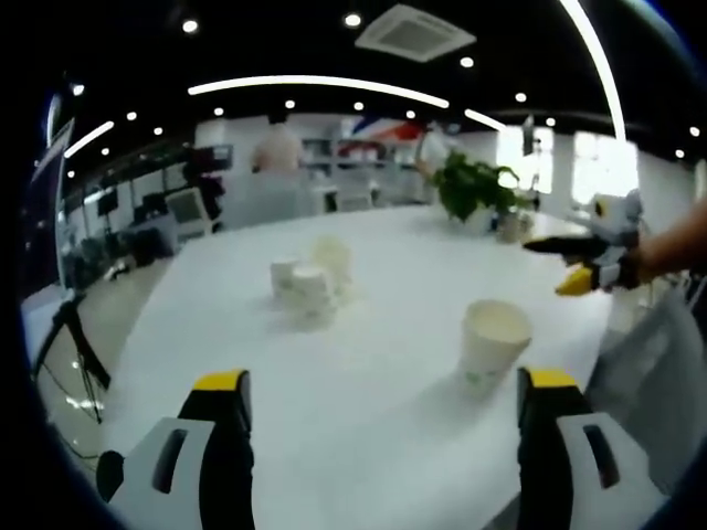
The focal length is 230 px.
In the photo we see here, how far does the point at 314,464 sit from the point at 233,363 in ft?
0.581

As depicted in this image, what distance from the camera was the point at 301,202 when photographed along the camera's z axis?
3.636 ft

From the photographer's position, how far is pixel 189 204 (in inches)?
53.77

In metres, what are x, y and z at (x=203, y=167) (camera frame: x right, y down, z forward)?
(-2.066, -1.240, 2.028)

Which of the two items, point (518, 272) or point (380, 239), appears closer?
point (518, 272)

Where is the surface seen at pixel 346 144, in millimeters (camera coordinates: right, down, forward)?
(-737, -3008, 4955)

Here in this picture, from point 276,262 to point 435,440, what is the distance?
1.095 ft

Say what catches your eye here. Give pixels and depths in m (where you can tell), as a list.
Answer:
- potted green plant (473, 188): 0.718 m
- lone white paper cup (491, 343): 0.178 m
- tripod (86, 357)
- white table (366, 420): 0.199 m

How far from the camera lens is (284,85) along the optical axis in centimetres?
353.5

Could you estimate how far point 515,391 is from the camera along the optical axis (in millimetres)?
215

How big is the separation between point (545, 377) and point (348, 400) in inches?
7.89

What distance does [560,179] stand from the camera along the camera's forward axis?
393.9 centimetres

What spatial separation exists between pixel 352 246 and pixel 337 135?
522.3 centimetres

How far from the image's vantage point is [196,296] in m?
0.404

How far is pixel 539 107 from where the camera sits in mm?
3113

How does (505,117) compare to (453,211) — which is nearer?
(453,211)

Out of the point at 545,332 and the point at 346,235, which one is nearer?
the point at 545,332

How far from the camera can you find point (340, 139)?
485.9 cm
